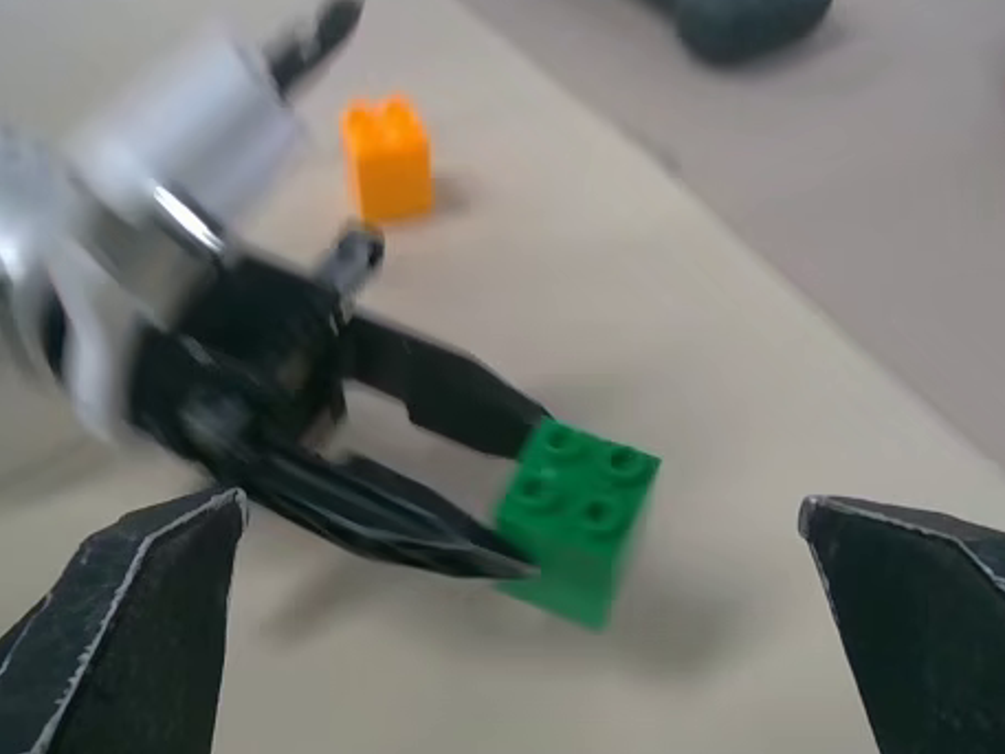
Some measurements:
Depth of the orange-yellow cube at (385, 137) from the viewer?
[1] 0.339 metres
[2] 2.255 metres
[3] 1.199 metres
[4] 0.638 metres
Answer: [1]
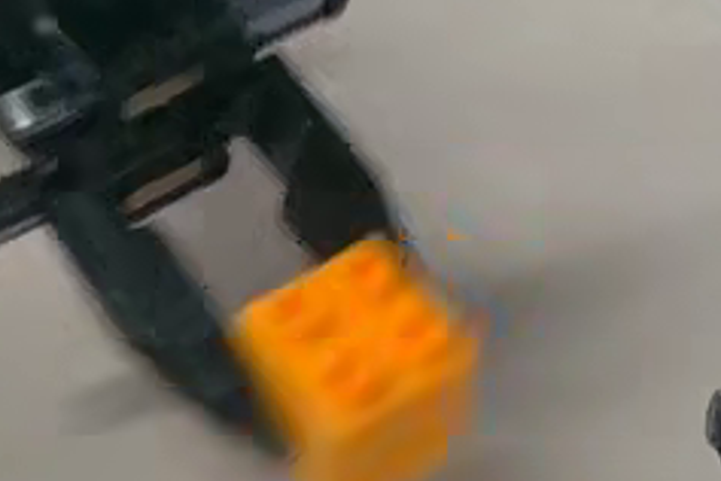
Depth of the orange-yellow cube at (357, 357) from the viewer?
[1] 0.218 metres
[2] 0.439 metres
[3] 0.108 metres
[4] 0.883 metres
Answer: [1]
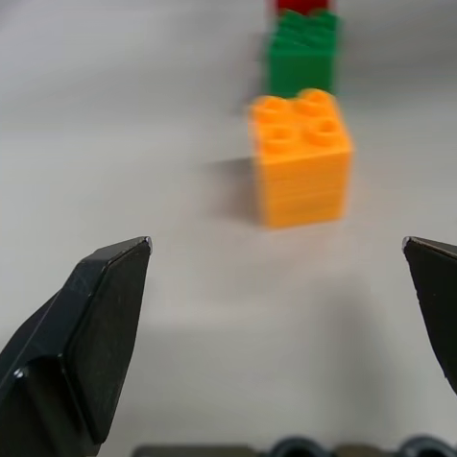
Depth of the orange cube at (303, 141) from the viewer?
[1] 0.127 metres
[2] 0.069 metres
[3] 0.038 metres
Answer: [1]
